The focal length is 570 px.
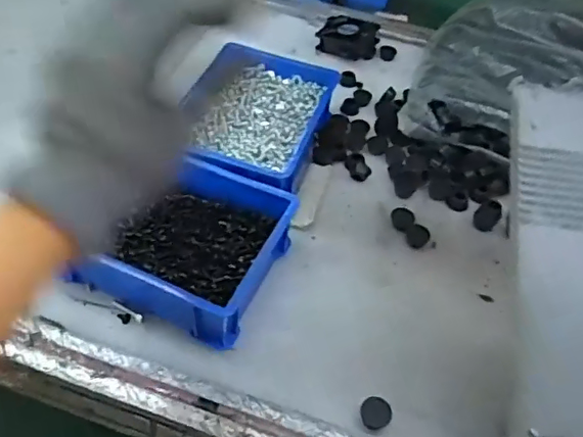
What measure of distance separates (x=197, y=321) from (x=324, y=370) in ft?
0.381

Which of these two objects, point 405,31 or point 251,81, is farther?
point 405,31

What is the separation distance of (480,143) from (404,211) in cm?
13.5

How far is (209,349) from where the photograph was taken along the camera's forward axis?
1.602 feet

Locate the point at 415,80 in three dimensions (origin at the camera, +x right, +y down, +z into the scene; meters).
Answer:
(0.159, -0.177, 0.730)

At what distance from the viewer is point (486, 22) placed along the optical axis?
2.450 feet

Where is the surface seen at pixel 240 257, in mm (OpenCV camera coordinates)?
(-45, 35, 510)

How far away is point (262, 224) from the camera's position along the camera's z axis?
0.547m

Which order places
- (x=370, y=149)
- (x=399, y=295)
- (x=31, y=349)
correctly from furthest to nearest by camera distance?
(x=370, y=149)
(x=399, y=295)
(x=31, y=349)

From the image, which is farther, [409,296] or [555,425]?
[409,296]

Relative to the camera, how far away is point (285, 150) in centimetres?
58.1

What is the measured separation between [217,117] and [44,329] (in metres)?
0.288

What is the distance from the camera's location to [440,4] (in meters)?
0.858

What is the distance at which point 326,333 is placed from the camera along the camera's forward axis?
20.02 inches

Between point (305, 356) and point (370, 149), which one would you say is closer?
point (305, 356)

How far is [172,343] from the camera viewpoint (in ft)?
1.606

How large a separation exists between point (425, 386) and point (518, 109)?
0.239 m

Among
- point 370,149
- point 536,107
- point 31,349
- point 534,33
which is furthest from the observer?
point 534,33

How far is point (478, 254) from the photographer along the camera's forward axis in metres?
0.585

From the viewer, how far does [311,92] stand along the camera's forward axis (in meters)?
0.660

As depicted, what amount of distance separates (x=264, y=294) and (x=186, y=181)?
0.439 feet

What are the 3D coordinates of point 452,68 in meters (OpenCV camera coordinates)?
(0.210, -0.196, 0.744)

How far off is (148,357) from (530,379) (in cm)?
32.0
